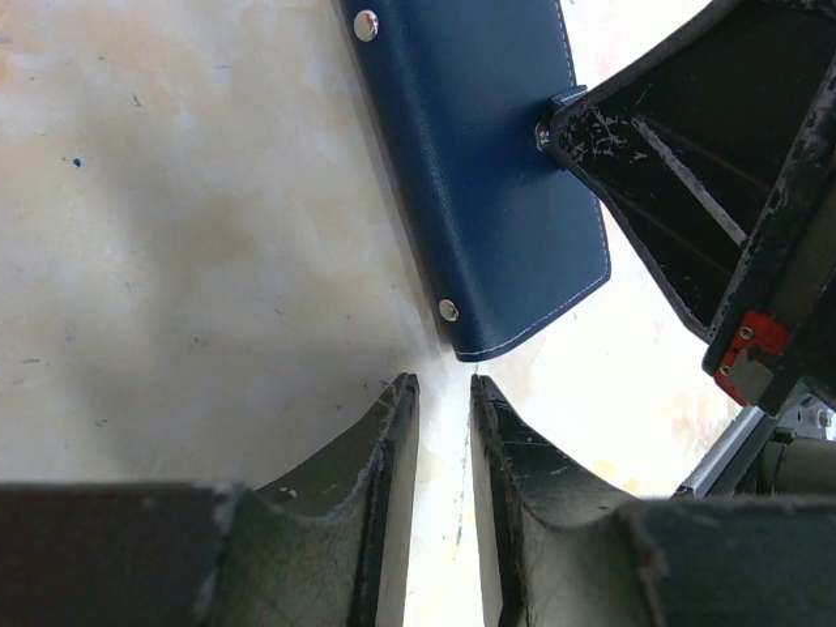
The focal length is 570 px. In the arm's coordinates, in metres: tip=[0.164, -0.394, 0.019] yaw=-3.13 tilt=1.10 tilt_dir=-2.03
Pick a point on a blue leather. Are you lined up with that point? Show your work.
Blue leather: pixel (466, 62)
Spot straight below the gripper: (440, 386)
Offset right in the picture ≈ 0.002 m
Offset up in the picture ≈ 0.085 m
Picture right, in the arm's axes = (cos(yaw), sin(yaw)) = (cos(-3.13), sin(-3.13)) = (-1.000, -0.012)
Picture up, in the arm's axes = (-sin(yaw), cos(yaw)) = (0.012, -1.000)
Move = offset right × picture right + offset up × picture up = 0.002 × (-1.000, -0.012) + 0.085 × (0.012, -1.000) = (-0.001, -0.085) m
Target = tip + move = (0.164, -0.394) + (-0.001, -0.085) = (0.163, -0.479) m
Distance to move = √((-0.001)² + (-0.085)²) = 0.085 m
Lined up (within 0.02 m)? 0.085 ≥ 0.02, so no
